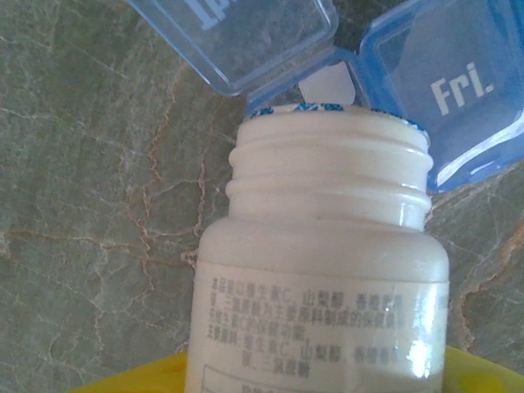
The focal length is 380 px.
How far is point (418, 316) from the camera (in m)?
0.061
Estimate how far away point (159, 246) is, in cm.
12.7
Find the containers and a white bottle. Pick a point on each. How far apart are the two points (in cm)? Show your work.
Containers: at (459, 94), depth ≈ 7.5 cm
White bottle: at (325, 275), depth ≈ 5.7 cm
Gap across the image ≈ 4.4 cm
Depth gap = 7.5 - 5.7 = 1.8 cm
Straight-line distance = √(gap across the image² + depth gap²) = √(4.4² + 1.8²) = 4.8 cm
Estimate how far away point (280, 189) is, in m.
0.062
